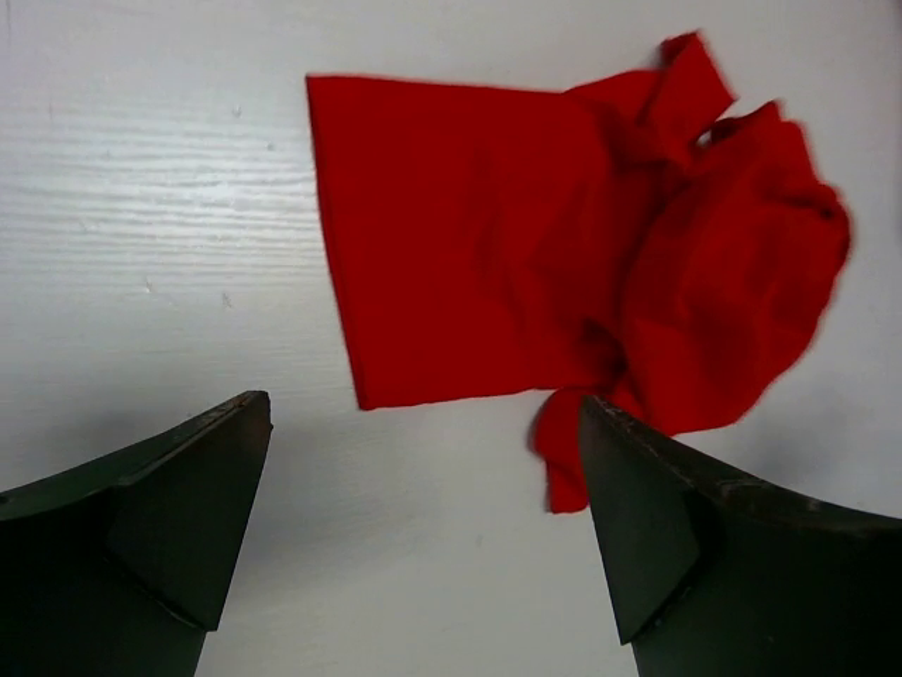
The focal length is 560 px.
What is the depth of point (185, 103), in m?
0.230
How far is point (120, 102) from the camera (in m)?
0.219
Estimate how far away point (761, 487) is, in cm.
8.5
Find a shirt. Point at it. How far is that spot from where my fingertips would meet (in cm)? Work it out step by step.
Where the fingertips would meet: at (420, 406), depth ≈ 14.9 cm
Shirt: at (479, 282), depth ≈ 29.8 cm
Ahead = object depth - fingertip depth = 29.8 - 14.9 = 14.9 cm
Right of the fingertips ≈ 2.7 cm
Down from the fingertips ≈ -5.0 cm
Total distance = sqrt(ahead^2 + right^2 + down^2) = sqrt(14.9^2 + 2.7^2 + (-5.0)^2) = 15.9 cm
